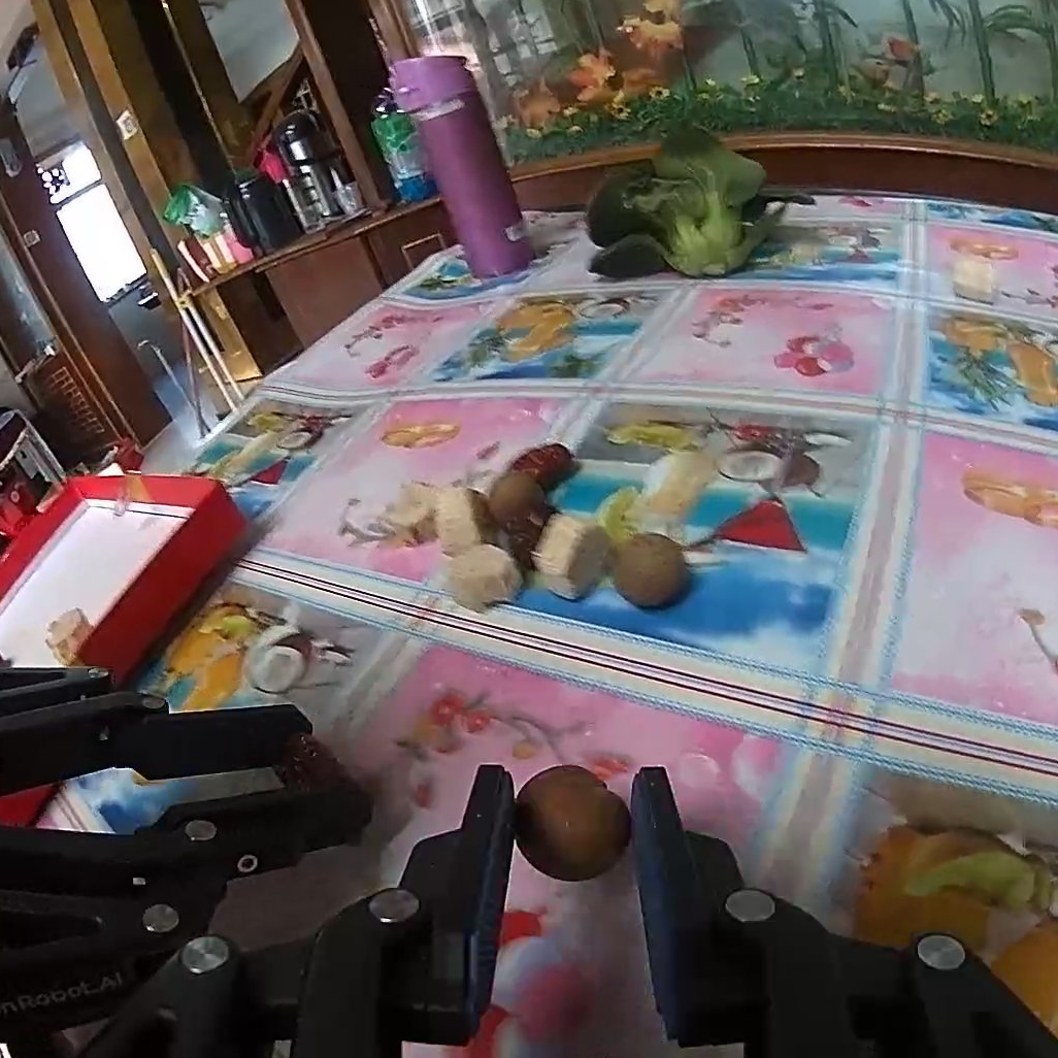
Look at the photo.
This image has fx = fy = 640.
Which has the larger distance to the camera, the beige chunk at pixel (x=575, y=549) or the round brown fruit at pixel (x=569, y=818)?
The beige chunk is further.
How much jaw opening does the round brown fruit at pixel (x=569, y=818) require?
Somewhere near 2.4 cm.
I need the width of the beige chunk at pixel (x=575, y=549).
I'd say 2.3 cm.
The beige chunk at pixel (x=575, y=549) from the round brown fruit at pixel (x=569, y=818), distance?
About 9.9 cm.
